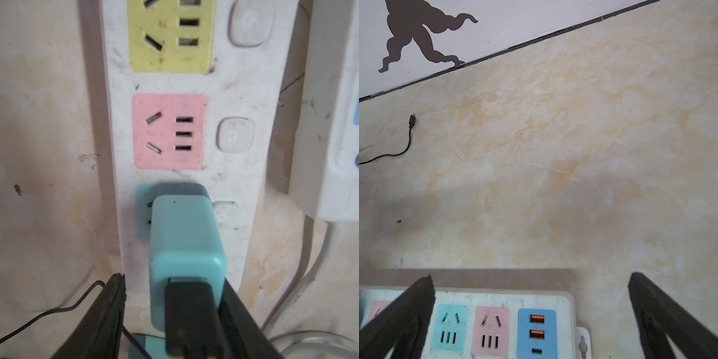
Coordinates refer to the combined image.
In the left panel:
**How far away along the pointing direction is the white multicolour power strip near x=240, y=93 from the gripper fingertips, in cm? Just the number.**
3.1

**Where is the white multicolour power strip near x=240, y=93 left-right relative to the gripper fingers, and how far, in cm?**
right 3.5

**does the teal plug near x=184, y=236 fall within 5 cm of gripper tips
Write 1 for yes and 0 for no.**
1

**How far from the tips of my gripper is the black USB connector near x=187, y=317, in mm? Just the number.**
40

